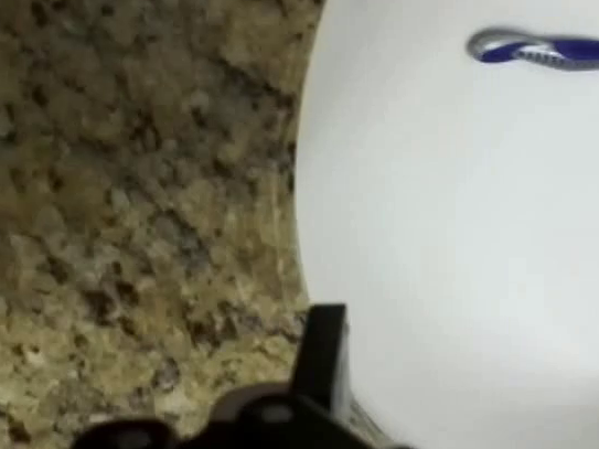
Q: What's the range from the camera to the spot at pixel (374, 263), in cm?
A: It's about 26cm away.
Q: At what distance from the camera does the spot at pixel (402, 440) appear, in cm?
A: Looks like 29cm.
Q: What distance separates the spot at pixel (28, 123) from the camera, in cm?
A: Estimated at 25cm.
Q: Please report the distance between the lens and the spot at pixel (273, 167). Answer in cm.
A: Maybe 25cm.
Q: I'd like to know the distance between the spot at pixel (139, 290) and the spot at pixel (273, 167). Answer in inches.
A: Roughly 2in.
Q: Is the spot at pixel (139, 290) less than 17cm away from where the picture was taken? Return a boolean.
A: False
